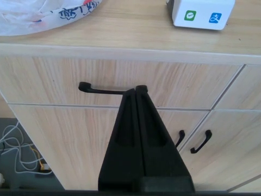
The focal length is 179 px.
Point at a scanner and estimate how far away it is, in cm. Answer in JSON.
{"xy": [203, 12], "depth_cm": 30.4}
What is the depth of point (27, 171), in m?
1.056
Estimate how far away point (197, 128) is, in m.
0.466
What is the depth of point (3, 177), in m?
1.018
